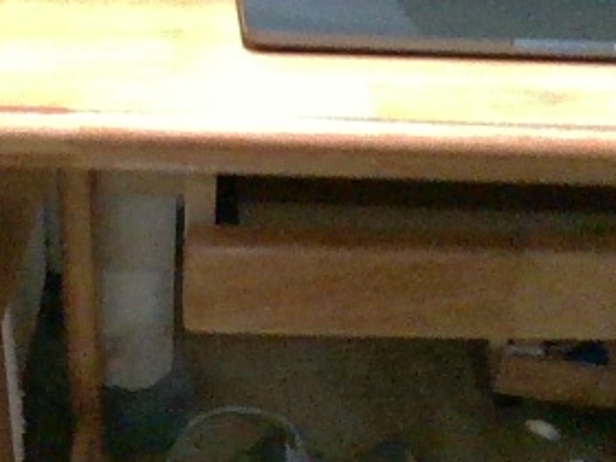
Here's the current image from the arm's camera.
<question>Guess how far pixel 144,111 is from the lens. I need it in m.</question>
<answer>0.360 m</answer>
<question>Is pixel 236,447 nearer to the camera than pixel 278,273, or the other way round?</question>
<answer>pixel 278,273</answer>
<question>What distance separates pixel 438,436 from the camera in m?</question>
<answer>1.282 m</answer>
<question>Work out how far pixel 595,232 is from the camera's viewpoint. I need it in m.</question>
<answer>0.412 m</answer>
<question>Distance of pixel 271,86 from the lens in m?</question>
<answer>0.394 m</answer>
<question>Give me the depth of pixel 25,40. I need it in m.</question>
<answer>0.419 m</answer>
